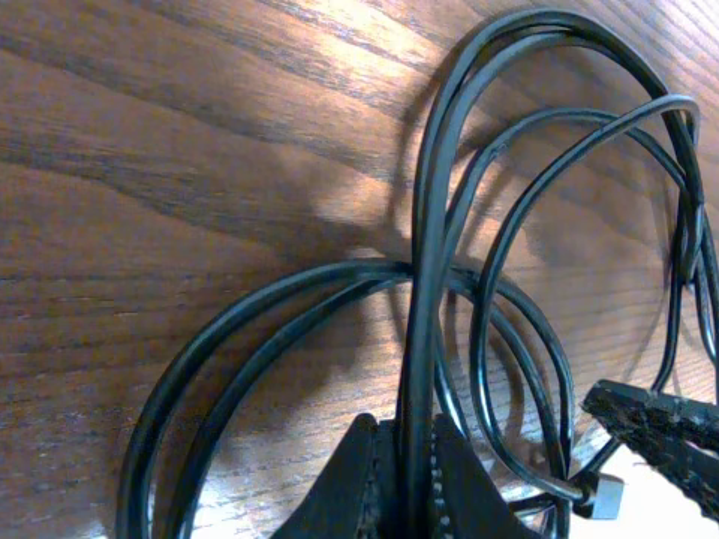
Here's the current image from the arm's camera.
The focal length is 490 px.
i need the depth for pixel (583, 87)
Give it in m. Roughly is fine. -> 0.15 m
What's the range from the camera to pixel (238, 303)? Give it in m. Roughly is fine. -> 0.09 m
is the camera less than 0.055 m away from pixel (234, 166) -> no
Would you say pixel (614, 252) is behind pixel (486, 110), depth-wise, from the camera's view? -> yes
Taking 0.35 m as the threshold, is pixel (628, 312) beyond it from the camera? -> no
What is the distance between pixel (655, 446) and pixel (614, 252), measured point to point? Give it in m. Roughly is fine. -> 0.08 m
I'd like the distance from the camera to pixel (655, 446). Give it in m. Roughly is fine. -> 0.12 m
